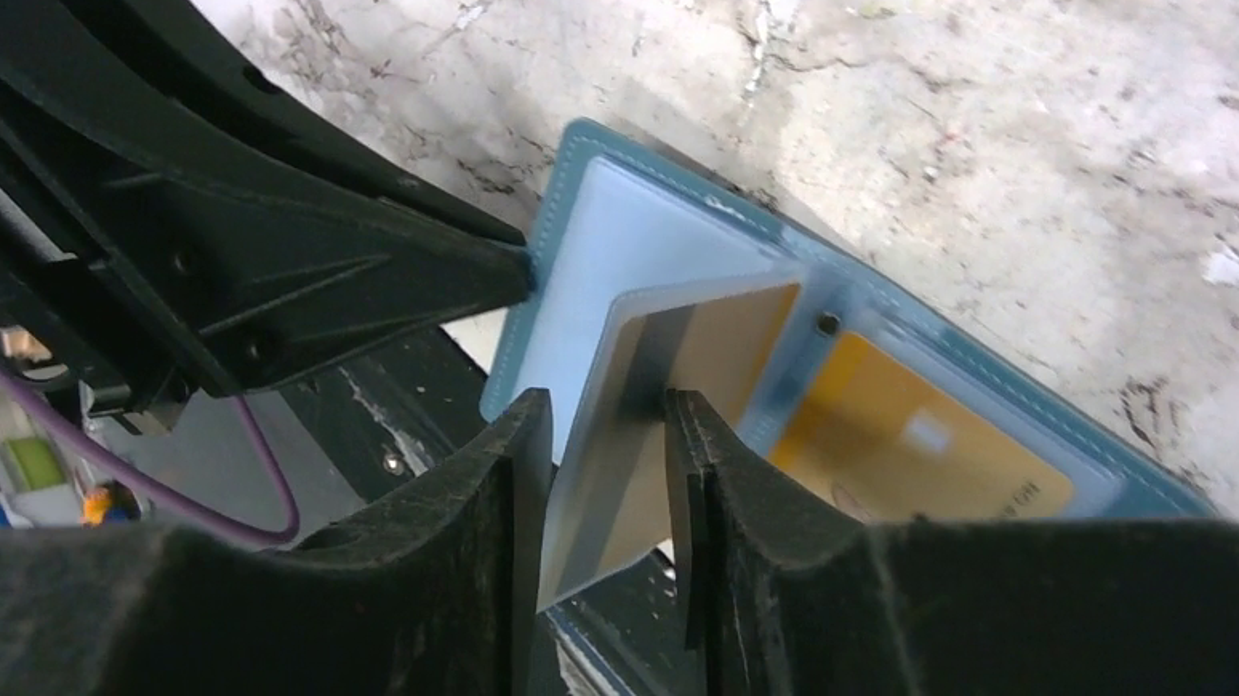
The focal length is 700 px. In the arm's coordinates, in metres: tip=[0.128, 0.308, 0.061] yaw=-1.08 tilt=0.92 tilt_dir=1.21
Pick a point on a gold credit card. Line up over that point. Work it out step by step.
Gold credit card: pixel (889, 448)
Where the gripper would land: (734, 352)
Error right in the picture ≈ 0.045 m
Error up in the picture ≈ -0.014 m
Picture right, in the arm's axes = (cos(yaw), sin(yaw)) = (cos(-1.08), sin(-1.08)) = (0.471, -0.882)
Picture up, in the arm's axes = (-sin(yaw), cos(yaw)) = (0.882, 0.471)
Move = error right · picture right + error up · picture up = 0.045 · (0.471, -0.882) + (-0.014) · (0.882, 0.471) = (0.009, -0.046) m
New position = tip + move = (0.128, 0.308) + (0.009, -0.046) = (0.137, 0.262) m
Distance to move = √(0.009² + (-0.046)²) = 0.047 m
Lined up already (within 0.02 m)? 0.047 ≥ 0.02, so no
